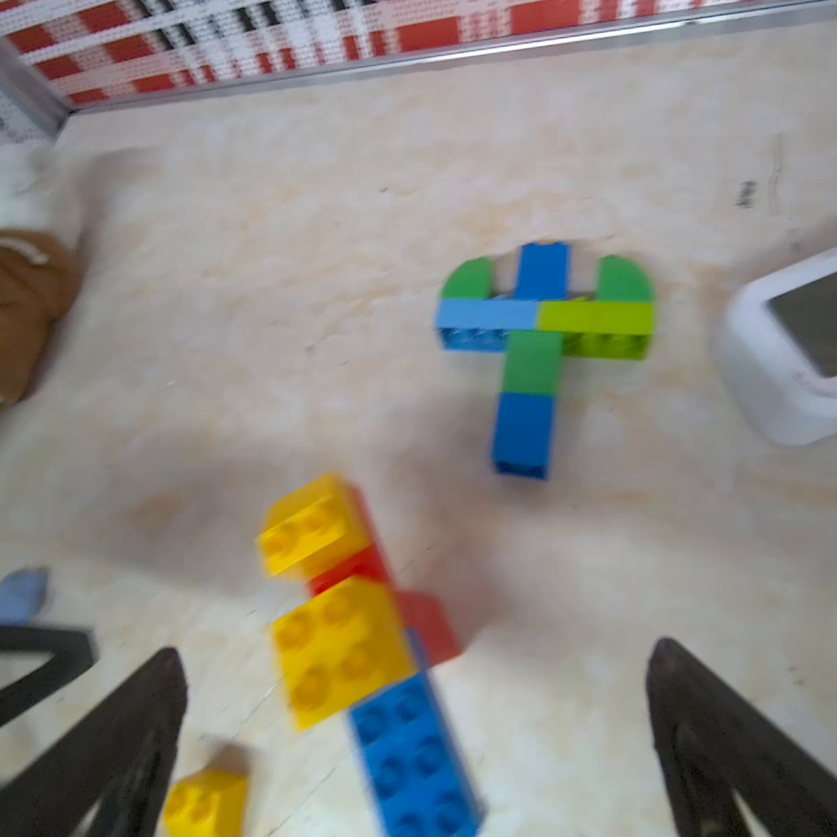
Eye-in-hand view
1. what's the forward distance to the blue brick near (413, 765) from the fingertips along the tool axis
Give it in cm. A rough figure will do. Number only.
3
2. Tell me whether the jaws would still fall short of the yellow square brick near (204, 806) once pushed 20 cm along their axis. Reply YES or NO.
NO
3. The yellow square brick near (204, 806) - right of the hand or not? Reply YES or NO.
NO
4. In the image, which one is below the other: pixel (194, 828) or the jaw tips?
pixel (194, 828)
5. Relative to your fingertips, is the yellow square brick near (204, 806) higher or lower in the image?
lower
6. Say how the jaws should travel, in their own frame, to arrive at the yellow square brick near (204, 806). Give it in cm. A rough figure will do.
left 11 / down 19 / forward 7
